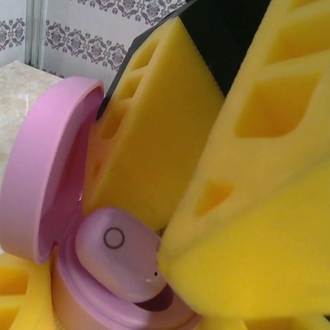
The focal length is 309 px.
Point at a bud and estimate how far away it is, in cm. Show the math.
Position in the image: (117, 250)
Opposite edges: (82, 222), (164, 287)
Apparent size = sqrt((164 - 82)^2 + (287 - 222)^2) = 105 px
Actual size: about 2.1 cm
Depth = focal length * actual size / apparent size = 309 * 2.1 / 105 = 6.2 cm
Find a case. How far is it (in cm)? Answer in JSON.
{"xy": [38, 181], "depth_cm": 5.6}
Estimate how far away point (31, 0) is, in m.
0.762
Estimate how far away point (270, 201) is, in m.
0.036
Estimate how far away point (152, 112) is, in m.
0.082
